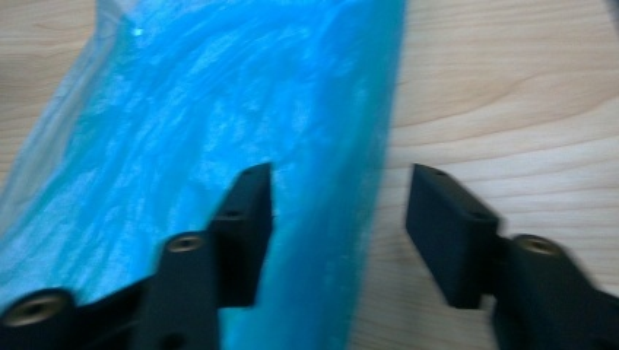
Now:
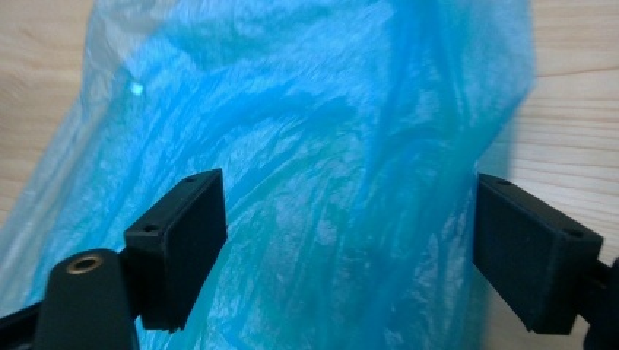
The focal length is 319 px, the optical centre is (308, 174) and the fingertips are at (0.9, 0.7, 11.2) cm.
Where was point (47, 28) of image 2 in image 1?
[57, 20]
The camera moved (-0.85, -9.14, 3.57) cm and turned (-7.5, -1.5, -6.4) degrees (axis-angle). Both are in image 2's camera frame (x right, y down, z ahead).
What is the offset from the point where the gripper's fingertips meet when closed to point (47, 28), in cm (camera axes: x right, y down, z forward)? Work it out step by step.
Match in image 1: (57, 20)
Lens distortion: small
Corrected for the turn = (57, 20) rotated by (7.5, 1.5, 6.4) degrees = (73, -61)
Disparity in y = -61 − 28 = -89 px
Pixels from centre = -61 − 174 = -235 px
Depth = (focal length × move down − pixels from centre × move ahead) / disparity = (319 × (-9.14) − (-235) × 3.57) / (-89) = (-2915.66 − (-838.95)) / (-89) = -2076.71 / (-89) = 23.3 cm
Right of the camera ≈ -19.3 cm
Down from the camera ≈ -10.9 cm
From the fingertips = (right, down, depth) − fingertips = (-19.3, -10.9, 23.3) − (0.9, 0.7, 11.2) = (-20.2, -11.6, 12.1) cm
Between the fingers? no
